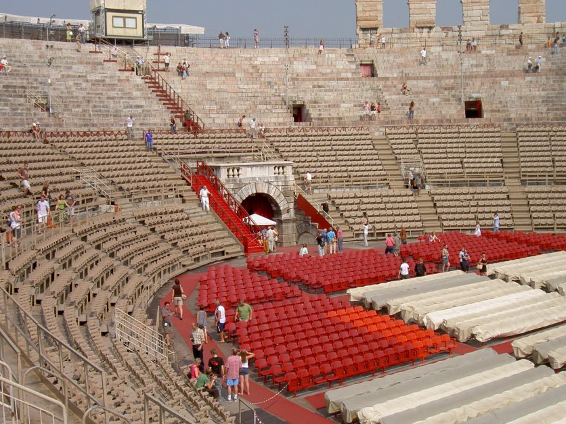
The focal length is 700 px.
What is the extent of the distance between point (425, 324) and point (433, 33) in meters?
32.3

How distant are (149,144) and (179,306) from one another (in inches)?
582

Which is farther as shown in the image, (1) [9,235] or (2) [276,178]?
(2) [276,178]

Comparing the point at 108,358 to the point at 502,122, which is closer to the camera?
the point at 108,358

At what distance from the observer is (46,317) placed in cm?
1402

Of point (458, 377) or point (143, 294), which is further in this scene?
point (143, 294)

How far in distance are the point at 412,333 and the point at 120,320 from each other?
7.29 metres

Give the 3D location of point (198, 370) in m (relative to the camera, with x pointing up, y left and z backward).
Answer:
(-3.36, 1.78, -14.91)

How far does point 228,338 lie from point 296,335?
1.96 m

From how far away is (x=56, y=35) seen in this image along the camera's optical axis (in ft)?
144

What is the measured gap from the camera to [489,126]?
135 ft

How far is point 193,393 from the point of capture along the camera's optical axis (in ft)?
44.1

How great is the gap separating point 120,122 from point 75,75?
3.66 m

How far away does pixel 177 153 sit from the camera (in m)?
33.2

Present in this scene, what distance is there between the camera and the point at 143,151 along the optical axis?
3267cm

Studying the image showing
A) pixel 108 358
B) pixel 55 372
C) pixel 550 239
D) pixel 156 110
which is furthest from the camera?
pixel 156 110

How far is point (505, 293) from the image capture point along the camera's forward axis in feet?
70.1

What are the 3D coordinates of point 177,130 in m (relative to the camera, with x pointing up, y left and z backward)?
(4.26, 5.52, -36.36)

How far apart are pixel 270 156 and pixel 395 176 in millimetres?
6729

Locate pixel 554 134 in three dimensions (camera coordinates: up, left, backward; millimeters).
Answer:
(4313, -15158, -39583)

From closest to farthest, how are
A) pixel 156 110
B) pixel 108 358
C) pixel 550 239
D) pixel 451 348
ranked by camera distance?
1. pixel 108 358
2. pixel 451 348
3. pixel 550 239
4. pixel 156 110

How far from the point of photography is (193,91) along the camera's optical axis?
40.4 meters

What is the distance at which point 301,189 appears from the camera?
113 feet
